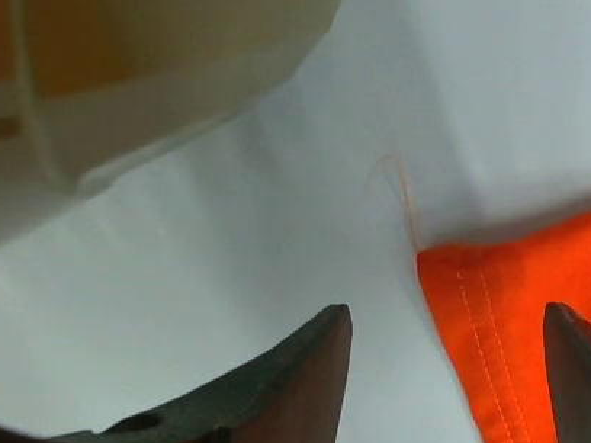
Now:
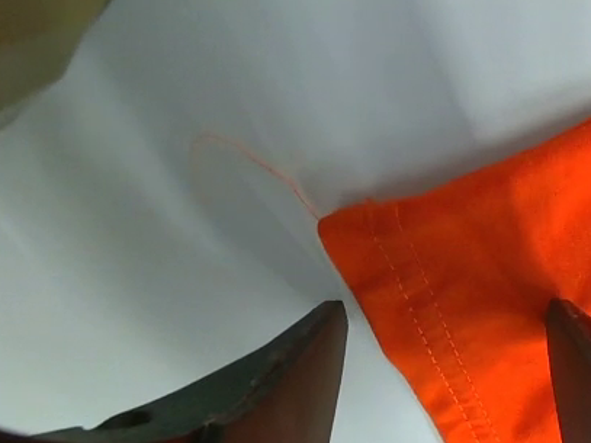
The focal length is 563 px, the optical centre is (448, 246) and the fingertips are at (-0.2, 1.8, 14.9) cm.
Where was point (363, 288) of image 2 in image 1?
[442, 316]
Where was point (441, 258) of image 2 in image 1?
[505, 297]
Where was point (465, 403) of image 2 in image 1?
[510, 421]
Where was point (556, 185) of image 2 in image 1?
out of view
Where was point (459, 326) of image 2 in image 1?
[514, 355]
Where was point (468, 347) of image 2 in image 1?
[519, 374]
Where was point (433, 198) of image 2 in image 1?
[504, 247]
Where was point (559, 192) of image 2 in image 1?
out of view
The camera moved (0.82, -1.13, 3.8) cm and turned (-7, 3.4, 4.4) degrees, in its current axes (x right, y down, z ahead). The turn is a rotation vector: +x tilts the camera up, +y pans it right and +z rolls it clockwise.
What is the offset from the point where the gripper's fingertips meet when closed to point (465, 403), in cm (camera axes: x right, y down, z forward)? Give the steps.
Same point in image 1: (510, 421)
Lens distortion: small
Without the rotation = (510, 421) rotated by (7, -3.4, -4.4) degrees = (485, 344)
Parallax in y = 344 - 403 = -59 px
Pixels from centre = 344 - 246 = 98 px
Depth = (focal length * move down - pixels from centre * move ahead) / parallax = (563 * (-1.13) - 98 * 3.8) / (-59) = (-636.19 - 372.4) / (-59) = -1008.59 / (-59) = 17.1 cm
Right of the camera = (x - centre x) * depth / focal length = (465 - 448) * 17.1 / 563 = 0.5 cm
Down from the camera = (y - centre y) * depth / focal length = (403 - 246) * 17.1 / 563 = 4.8 cm
Offset = (right, down, depth) - fingertips = (0.5, 4.8, 17.1) - (-0.2, 1.8, 14.9) = (0.7, 3.0, 2.2) cm
If I closed now, would that point be between the fingertips? no
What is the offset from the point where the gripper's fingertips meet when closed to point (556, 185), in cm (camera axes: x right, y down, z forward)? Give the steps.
Same point in image 1: out of view, so can't triangulate
Estimated depth ≈ 13.3 cm
Right of the camera = (x - centre x) * depth / focal length = (556 - 448) * 13.3 / 563 = 2.6 cm
Down from the camera = (y - centre y) * depth / focal length = (185 - 246) * 13.3 / 563 = -1.4 cm
Offset = (right, down, depth) - fingertips = (2.6, -1.4, 13.3) - (-0.2, 1.8, 14.9) = (2.8, -3.2, -1.6) cm
If I closed now, would that point be between the fingertips? no
